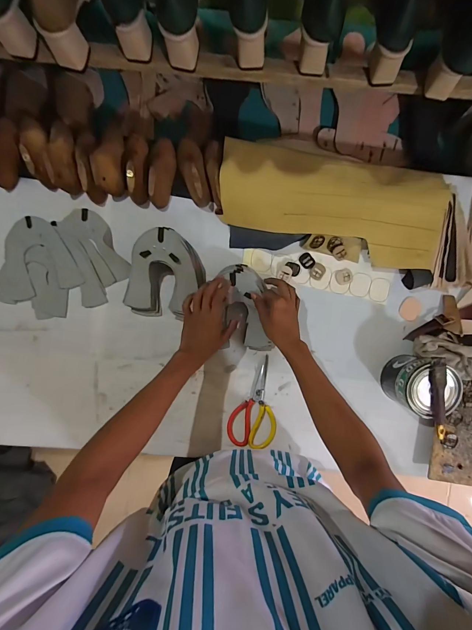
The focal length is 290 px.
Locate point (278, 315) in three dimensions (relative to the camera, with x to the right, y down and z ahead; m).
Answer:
(0.083, 0.005, 0.543)

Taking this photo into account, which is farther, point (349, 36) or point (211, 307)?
point (349, 36)

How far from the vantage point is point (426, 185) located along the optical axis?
0.608 m

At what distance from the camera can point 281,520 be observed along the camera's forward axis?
302 mm

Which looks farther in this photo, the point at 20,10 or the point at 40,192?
the point at 40,192

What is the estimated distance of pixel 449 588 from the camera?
16.6 centimetres

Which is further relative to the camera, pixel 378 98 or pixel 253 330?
pixel 378 98

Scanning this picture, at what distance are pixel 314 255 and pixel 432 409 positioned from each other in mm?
396

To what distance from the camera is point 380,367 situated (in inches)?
24.89

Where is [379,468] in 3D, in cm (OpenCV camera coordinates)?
(20.0, 21.4, 36.2)

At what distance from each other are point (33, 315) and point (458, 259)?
941 mm

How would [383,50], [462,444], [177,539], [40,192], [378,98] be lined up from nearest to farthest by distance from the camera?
[177,539]
[383,50]
[462,444]
[40,192]
[378,98]

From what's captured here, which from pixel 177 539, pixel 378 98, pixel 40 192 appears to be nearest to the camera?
pixel 177 539

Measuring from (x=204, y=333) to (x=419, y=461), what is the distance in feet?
1.880

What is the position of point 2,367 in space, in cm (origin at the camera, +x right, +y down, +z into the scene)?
(-53.0, 13.1, 72.9)

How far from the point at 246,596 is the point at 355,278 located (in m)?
0.591

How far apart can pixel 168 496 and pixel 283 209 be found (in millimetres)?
580

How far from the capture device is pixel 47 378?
2.221ft

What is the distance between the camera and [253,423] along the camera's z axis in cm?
64.4

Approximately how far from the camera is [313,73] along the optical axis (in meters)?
0.568

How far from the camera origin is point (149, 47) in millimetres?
585

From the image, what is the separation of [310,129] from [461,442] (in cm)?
85.3

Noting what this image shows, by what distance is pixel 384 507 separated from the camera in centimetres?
28.0
